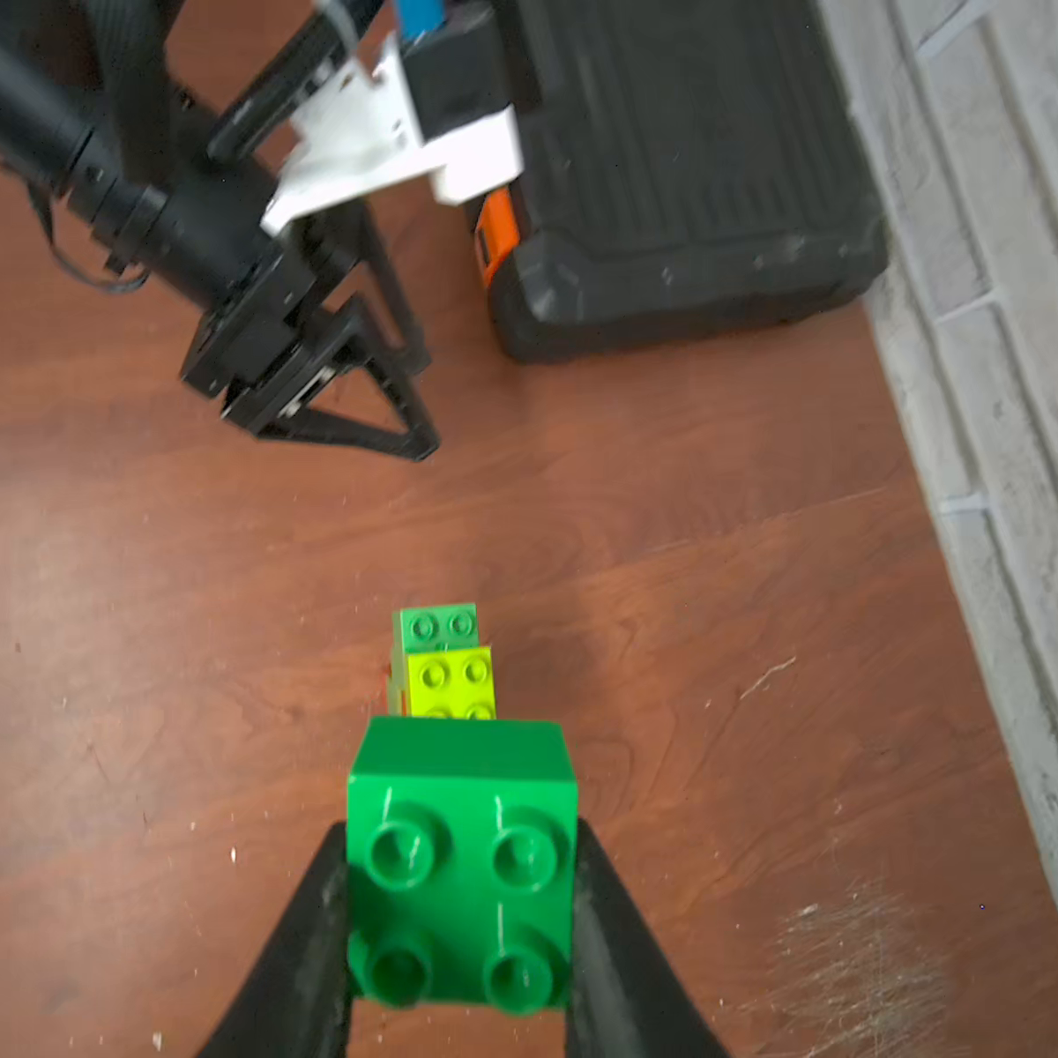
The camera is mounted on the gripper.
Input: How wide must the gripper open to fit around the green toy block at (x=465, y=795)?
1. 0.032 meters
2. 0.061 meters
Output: 1
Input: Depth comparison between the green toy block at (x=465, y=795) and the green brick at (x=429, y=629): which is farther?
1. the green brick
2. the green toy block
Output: 1
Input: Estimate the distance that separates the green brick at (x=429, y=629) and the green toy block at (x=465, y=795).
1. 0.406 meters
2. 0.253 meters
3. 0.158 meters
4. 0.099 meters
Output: 3
